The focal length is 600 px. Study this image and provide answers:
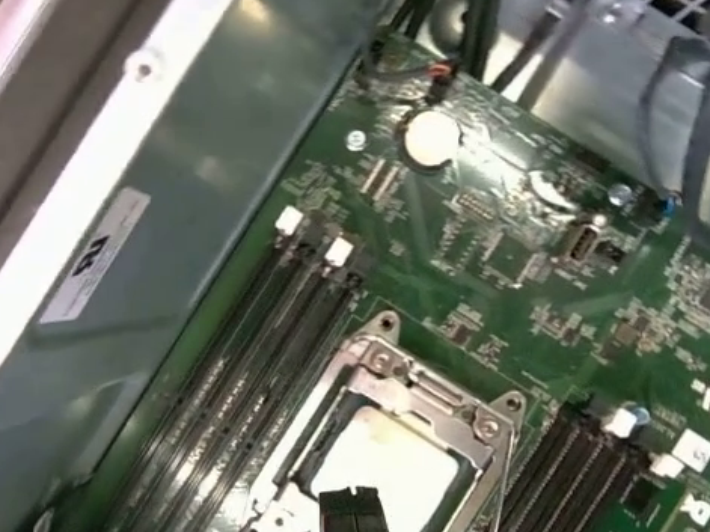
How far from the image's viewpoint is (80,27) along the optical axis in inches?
2.91

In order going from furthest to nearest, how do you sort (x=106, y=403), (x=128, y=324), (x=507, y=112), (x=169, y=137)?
(x=507, y=112) > (x=106, y=403) > (x=128, y=324) > (x=169, y=137)

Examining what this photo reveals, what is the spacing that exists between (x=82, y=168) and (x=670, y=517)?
0.662 ft

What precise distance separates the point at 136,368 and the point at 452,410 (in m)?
0.113

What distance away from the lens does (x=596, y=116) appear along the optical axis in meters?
0.246

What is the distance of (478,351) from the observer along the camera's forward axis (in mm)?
226

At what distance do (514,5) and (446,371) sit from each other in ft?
0.496

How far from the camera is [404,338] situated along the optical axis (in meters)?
0.225

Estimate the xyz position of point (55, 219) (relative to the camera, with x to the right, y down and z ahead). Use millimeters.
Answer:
(-38, -6, 74)

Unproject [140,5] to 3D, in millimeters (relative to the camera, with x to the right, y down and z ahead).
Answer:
(-27, -33, 75)

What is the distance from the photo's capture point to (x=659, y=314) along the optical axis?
230 mm

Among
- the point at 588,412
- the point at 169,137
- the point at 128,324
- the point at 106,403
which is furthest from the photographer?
the point at 588,412

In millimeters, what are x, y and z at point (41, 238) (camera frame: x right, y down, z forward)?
(-40, -3, 73)

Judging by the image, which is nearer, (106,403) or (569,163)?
(106,403)

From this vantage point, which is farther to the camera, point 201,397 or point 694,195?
point 201,397

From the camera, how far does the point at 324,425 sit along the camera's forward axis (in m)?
0.217

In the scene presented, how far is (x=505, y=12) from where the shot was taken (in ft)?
0.820

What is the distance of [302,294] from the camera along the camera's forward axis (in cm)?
22.1

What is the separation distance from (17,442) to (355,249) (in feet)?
0.393

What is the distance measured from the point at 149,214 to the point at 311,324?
0.103 m

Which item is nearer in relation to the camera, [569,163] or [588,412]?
[588,412]

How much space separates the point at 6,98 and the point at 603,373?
0.215m

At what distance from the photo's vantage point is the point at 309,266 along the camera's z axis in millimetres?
220
